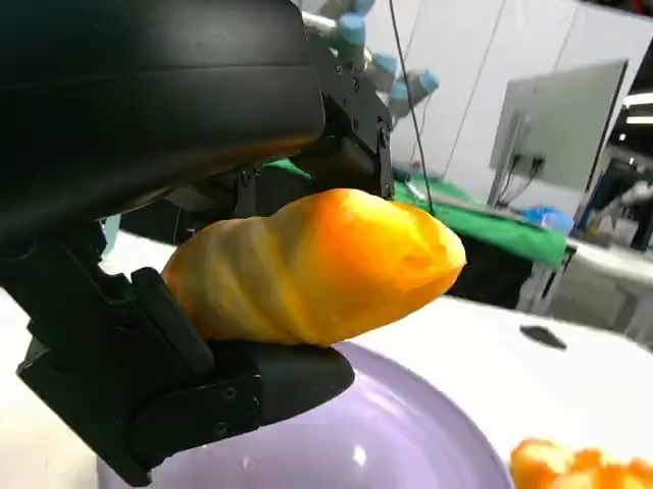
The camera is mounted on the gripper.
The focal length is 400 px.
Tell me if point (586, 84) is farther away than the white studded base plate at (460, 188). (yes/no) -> No white studded base plate in view, so I can't say.
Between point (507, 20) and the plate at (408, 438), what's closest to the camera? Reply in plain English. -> When point (507, 20) and the plate at (408, 438) are compared by distance to the camera, the closer is the plate at (408, 438).
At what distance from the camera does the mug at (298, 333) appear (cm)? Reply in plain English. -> No mug in view, so I can't say.
